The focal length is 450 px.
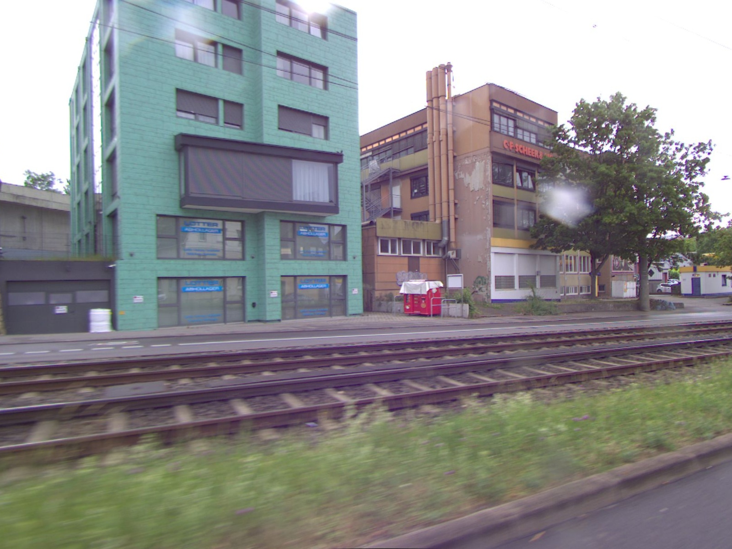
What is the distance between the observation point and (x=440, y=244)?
36.4m

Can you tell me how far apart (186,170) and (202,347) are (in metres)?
14.3

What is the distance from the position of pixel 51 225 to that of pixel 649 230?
6018 centimetres

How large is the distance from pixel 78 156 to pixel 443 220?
27500 mm

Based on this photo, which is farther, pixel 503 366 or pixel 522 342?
pixel 522 342

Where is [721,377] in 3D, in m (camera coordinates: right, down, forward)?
(4.38, 1.22, 5.33)

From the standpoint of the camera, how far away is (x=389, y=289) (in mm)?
30557

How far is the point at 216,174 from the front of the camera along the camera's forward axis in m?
22.7

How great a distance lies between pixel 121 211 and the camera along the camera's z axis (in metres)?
21.4

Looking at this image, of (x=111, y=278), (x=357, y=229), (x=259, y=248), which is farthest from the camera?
(x=357, y=229)

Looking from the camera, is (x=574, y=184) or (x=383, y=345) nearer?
(x=383, y=345)

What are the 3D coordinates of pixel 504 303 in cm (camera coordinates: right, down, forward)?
(905, 182, 2897)

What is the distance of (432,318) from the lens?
22351mm

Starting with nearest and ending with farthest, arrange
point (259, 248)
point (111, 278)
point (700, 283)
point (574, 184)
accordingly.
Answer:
point (111, 278) < point (259, 248) < point (574, 184) < point (700, 283)

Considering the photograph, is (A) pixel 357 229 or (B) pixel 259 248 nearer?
(B) pixel 259 248

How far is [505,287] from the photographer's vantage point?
34172 millimetres

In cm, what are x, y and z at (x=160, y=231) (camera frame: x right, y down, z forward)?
(-1003, -202, 2263)

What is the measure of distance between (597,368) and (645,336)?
630 cm

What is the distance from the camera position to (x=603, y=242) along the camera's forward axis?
3147 cm

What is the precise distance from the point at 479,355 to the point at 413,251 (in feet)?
83.9

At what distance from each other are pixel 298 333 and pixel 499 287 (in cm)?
2248

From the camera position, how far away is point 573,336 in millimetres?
12002

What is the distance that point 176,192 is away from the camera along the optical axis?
22.8 m
